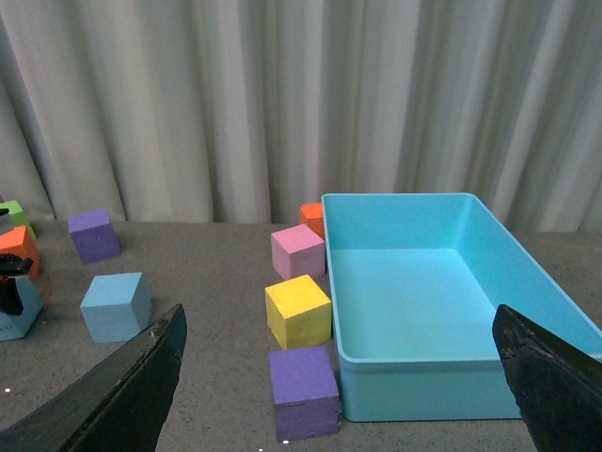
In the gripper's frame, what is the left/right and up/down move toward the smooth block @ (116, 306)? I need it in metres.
0.223 metres left and 0.222 metres down
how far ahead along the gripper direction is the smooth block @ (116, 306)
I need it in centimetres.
25.2 centimetres
